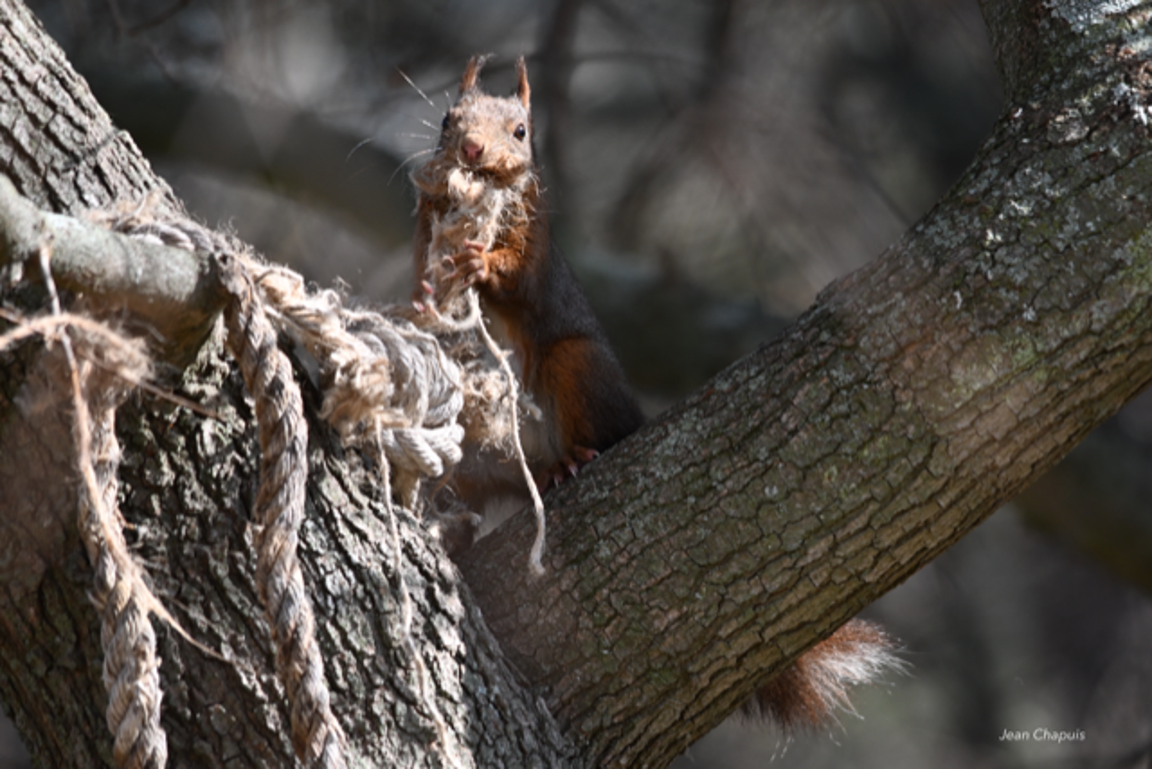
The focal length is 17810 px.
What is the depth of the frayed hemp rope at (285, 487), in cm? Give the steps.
Opposite edges: (147, 206), (345, 768)
Real span ≈ 27.3 cm
Span in pixels = √((345 - 147)² + (768 - 206)²) = 596 px
Distance = focal length × real span / span in pixels = 17810 × 27.3 / 596 = 815.8 cm
